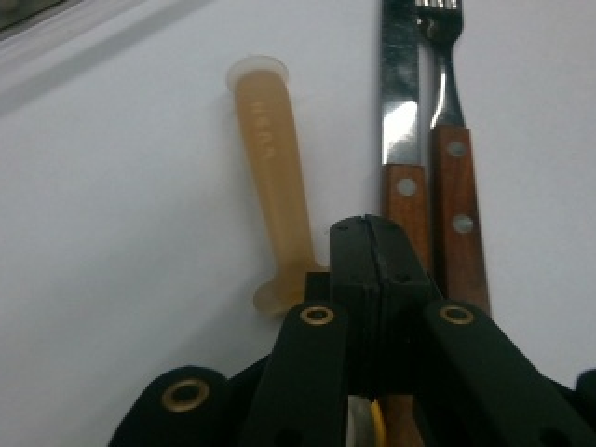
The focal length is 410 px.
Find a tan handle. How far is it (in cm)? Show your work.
Pixel: (459, 257)
Edges: (434, 222), (478, 217)
Size in the image = √((478 − 434)² + (222 − 217)²) = 44 px
True size ≈ 1.4 cm
Depth = focal length × true size ÷ size in the image = 410 × 1.4 ÷ 44 = 13.0 cm
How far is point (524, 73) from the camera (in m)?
0.162
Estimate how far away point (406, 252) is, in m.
0.088
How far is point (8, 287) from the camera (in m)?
0.118
